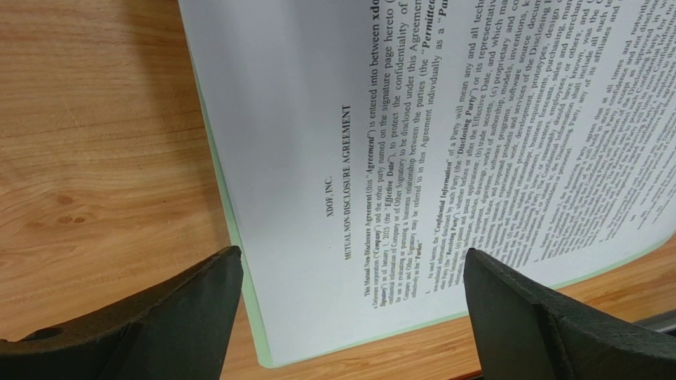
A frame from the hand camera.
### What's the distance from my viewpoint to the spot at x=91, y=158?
~163 millimeters

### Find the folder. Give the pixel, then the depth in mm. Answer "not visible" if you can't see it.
x=265, y=354, 269 millimeters

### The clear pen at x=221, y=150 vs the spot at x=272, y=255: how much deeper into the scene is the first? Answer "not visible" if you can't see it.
not visible

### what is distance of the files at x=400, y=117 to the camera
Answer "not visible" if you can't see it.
~179 millimeters

